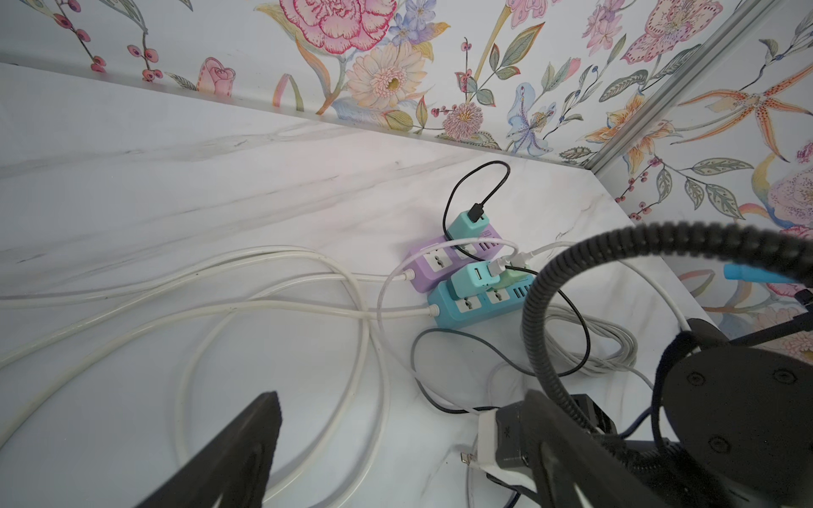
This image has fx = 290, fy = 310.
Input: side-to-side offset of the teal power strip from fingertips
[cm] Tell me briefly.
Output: Just about 7.4 centimeters right.
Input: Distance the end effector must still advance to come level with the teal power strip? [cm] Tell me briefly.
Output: Approximately 19.6 centimeters.
